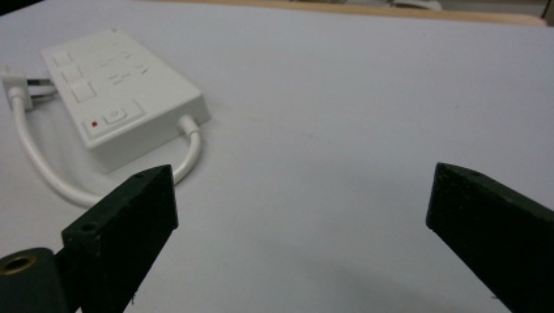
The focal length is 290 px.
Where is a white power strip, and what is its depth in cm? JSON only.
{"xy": [127, 97], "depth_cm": 21.6}
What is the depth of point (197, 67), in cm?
29.4
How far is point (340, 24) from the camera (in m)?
0.341
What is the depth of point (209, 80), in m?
0.273
